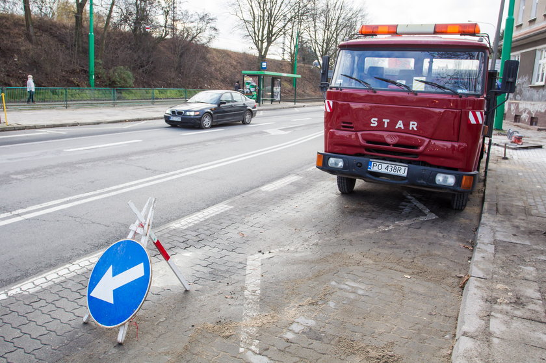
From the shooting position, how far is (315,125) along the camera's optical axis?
21641 millimetres

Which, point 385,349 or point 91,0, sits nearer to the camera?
point 385,349

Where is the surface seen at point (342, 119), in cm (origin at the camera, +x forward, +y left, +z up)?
(655, -104, 92)

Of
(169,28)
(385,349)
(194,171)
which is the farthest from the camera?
(169,28)

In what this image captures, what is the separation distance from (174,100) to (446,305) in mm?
28182

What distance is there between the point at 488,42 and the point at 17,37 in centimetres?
3341

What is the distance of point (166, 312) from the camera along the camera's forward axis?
378cm

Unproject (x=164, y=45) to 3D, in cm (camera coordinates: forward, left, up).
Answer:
(4153, 1017, 1283)

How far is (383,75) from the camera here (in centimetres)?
645

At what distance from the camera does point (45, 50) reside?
31.1 m

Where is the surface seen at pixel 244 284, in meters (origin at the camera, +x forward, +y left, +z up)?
(4.32, 0.28, -1.01)

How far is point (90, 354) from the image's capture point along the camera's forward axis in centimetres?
321

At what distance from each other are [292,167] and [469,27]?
4.91 m

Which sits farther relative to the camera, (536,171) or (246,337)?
(536,171)

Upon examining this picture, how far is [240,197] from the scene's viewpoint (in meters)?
7.53

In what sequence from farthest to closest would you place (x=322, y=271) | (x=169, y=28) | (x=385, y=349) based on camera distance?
(x=169, y=28) → (x=322, y=271) → (x=385, y=349)

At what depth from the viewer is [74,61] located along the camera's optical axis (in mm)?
32938

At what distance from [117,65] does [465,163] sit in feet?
111

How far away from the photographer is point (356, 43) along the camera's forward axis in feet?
21.8

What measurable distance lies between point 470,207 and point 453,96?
2.41 meters

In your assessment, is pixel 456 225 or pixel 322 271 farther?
pixel 456 225

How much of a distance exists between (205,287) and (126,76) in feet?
107

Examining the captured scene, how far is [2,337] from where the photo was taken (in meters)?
3.35
